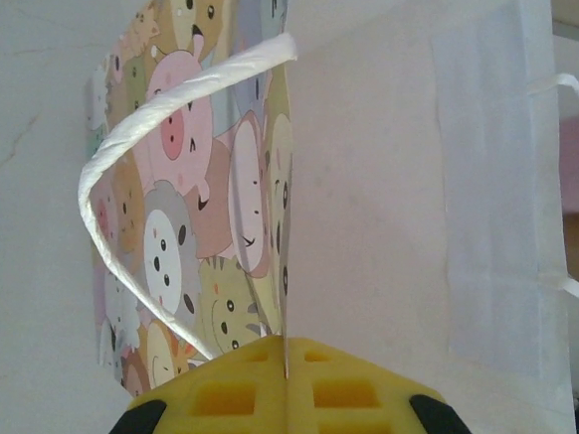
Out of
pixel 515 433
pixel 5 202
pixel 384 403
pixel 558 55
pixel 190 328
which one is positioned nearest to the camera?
pixel 384 403

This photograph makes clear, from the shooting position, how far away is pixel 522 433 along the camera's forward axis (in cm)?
38.5

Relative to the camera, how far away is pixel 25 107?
35.5 centimetres

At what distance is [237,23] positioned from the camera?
131 millimetres

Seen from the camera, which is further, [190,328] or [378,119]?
[378,119]

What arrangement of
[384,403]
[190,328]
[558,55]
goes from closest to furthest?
[384,403]
[190,328]
[558,55]

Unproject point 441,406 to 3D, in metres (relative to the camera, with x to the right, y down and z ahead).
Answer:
(0.024, 0.030, 0.061)

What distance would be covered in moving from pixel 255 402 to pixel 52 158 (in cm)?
37.2

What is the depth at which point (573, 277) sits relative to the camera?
48.0 centimetres

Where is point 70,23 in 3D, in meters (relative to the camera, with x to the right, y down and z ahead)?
(-0.215, -0.190, 0.373)

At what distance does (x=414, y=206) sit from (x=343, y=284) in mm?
120

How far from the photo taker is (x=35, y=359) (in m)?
0.337

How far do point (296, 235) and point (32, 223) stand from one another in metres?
0.248

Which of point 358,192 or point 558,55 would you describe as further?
point 558,55

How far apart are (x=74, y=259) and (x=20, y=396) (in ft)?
0.403

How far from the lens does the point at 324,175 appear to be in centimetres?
42.2

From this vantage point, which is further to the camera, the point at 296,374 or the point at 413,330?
the point at 413,330

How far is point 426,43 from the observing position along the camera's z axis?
454mm

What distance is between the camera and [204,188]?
0.509 feet

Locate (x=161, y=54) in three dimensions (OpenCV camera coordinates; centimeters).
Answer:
(-6.1, -7.8, 18.3)

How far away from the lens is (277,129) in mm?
108

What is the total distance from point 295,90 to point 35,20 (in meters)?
0.264

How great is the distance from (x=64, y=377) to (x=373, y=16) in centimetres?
49.6
